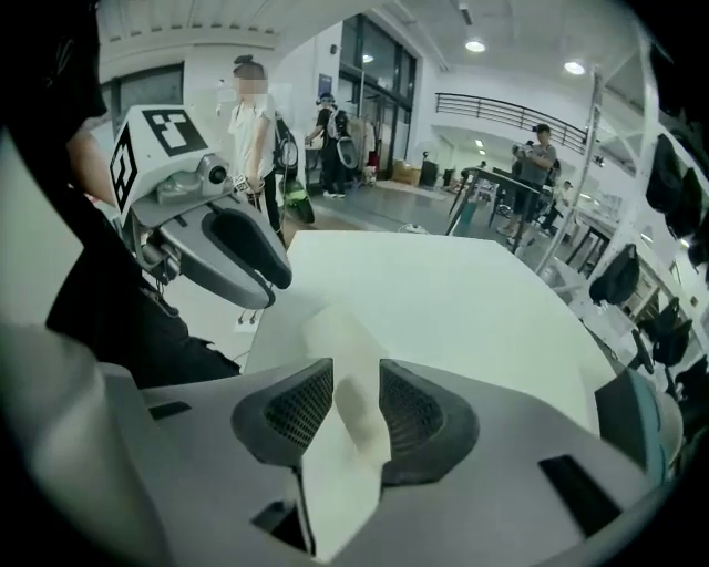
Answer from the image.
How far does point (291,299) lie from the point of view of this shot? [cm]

Its depth is about 22.0 cm.

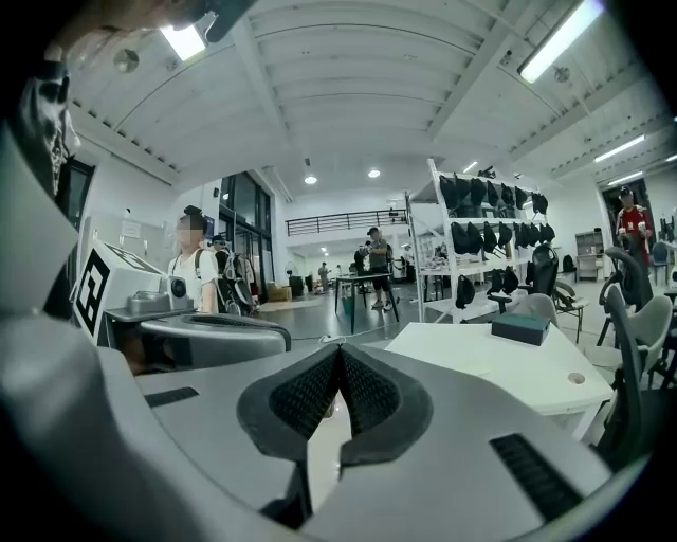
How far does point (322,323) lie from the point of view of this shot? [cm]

Its depth is about 260.2 cm.

